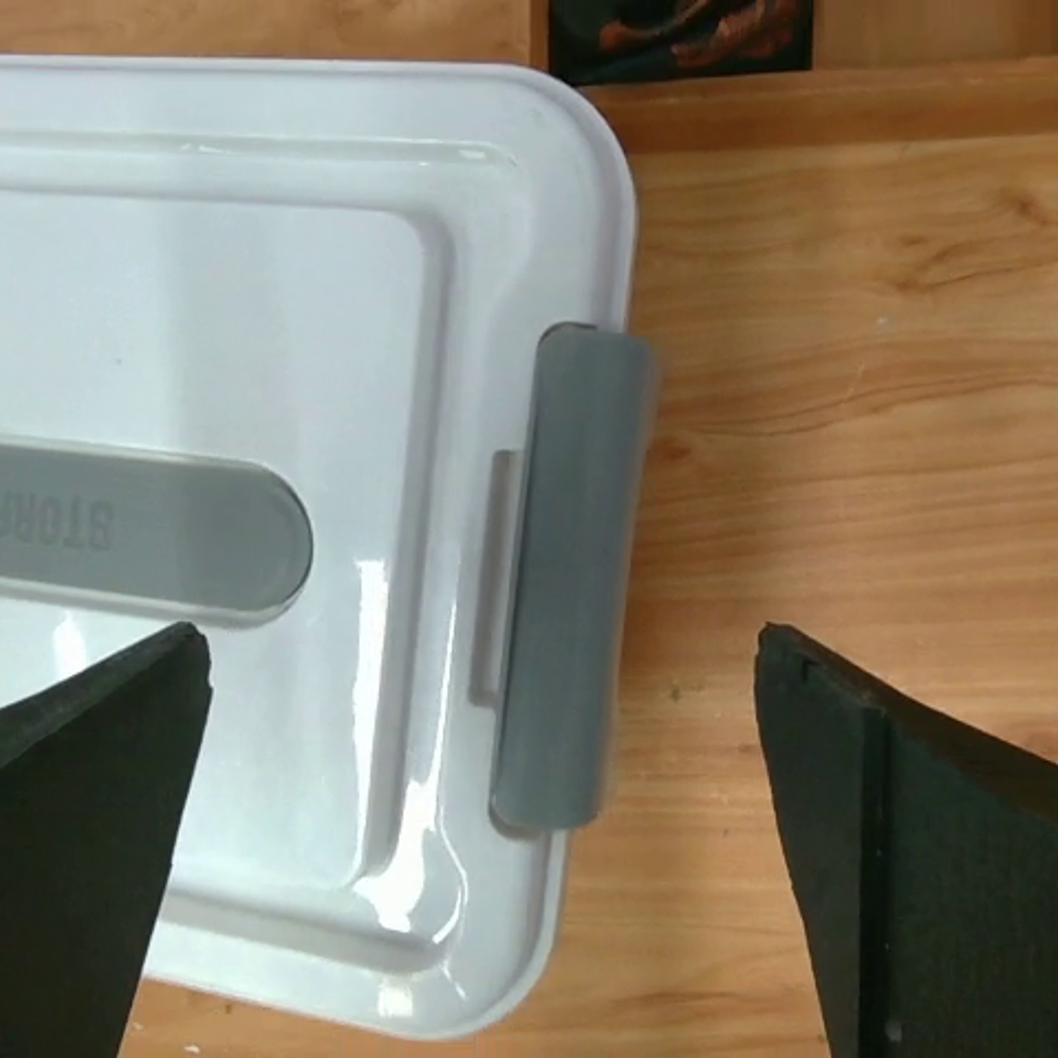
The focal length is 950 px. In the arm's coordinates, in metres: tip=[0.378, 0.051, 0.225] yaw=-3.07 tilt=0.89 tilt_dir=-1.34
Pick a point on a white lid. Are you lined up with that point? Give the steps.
White lid: pixel (243, 263)
Spot straight below the gripper: (538, 619)
Offset right in the picture ≈ -0.064 m
Offset up in the picture ≈ 0.077 m
Picture right, in the arm's axes = (cos(yaw), sin(yaw)) = (cos(-3.07), sin(-3.07)) = (-0.997, -0.072)
Picture up, in the arm's axes = (-sin(yaw), cos(yaw)) = (0.072, -0.997)
Move = offset right × picture right + offset up × picture up = -0.064 × (-0.997, -0.072) + 0.077 × (0.072, -0.997) = (0.069, -0.072) m
Target = tip + move = (0.378, 0.051) + (0.069, -0.072) = (0.447, -0.021) m
Distance to move = √(0.069² + (-0.072)²) = 0.100 m
Lined up (within 0.02 m)? 0.100 ≥ 0.02, so no
